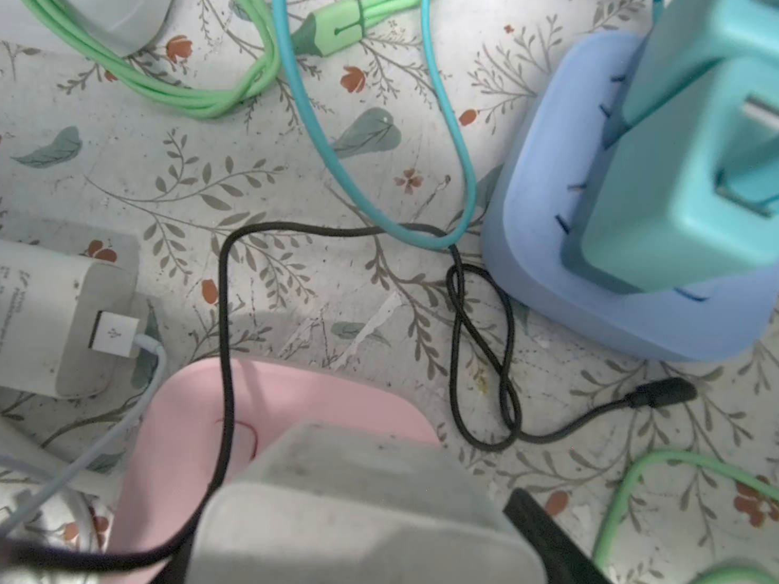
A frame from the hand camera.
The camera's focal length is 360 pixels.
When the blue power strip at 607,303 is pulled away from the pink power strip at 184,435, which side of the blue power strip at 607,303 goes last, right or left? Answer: left
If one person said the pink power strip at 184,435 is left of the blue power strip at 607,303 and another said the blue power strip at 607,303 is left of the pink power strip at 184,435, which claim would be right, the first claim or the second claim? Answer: the first claim
